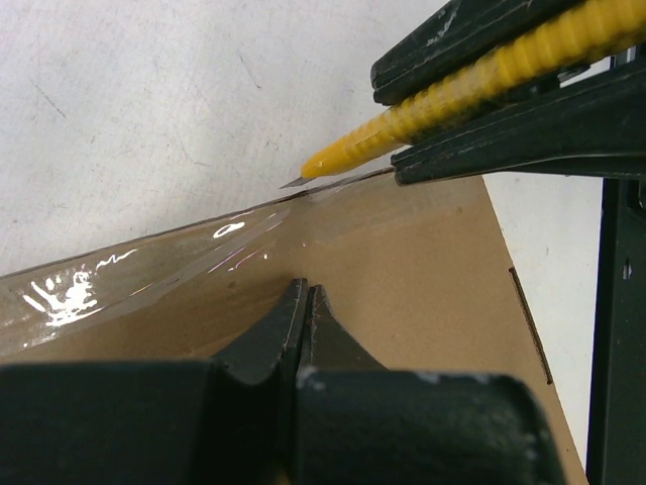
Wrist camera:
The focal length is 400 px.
**distance from camera to the yellow utility knife at [453, 101]?
a: 0.104 m b: 0.062 m**
a

**How far are the yellow utility knife at [453, 101] and point [420, 146] from each other?
a: 0.027 m b: 0.017 m**
b

**Give the depth of point [92, 25] relative to the camera.
a: 0.194 m b: 0.095 m**
a

**How far away does point [41, 423] sit from the point where this was shot?
a: 0.031 m b: 0.018 m c: 0.053 m**
a

**Distance of point [294, 83] from the lens?
a: 0.448 m b: 0.862 m c: 0.121 m d: 0.233 m**
d

